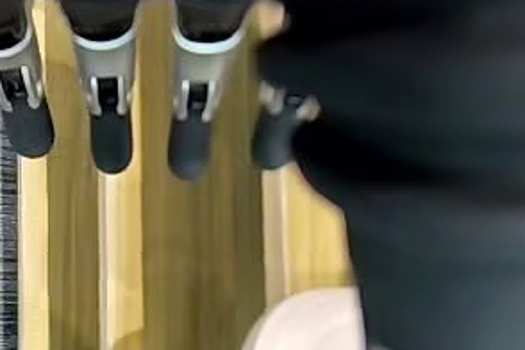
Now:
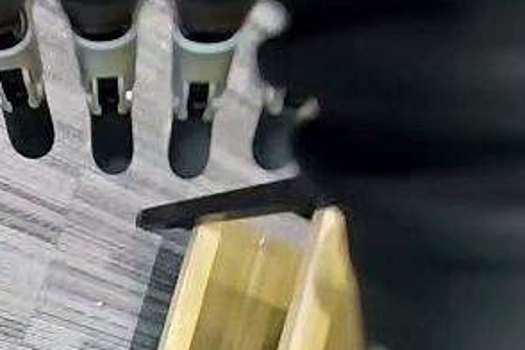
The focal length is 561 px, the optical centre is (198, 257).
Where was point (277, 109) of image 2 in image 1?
on the gripper
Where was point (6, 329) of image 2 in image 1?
out of view
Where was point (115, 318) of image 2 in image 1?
out of view
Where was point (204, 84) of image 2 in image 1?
on the gripper
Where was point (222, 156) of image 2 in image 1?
out of view
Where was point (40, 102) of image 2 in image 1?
on the gripper
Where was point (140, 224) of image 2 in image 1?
out of view
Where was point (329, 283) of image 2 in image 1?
out of view
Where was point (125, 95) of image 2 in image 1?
on the gripper
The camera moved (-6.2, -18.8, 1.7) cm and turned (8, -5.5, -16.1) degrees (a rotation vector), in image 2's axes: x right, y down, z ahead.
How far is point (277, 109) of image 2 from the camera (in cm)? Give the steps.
In image 1: it moves with the camera, so can't triangulate
Depth by eye ≈ 12.8 cm
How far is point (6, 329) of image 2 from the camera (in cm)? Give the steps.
In image 1: out of view, so can't triangulate
Depth by eye ≈ 64.2 cm
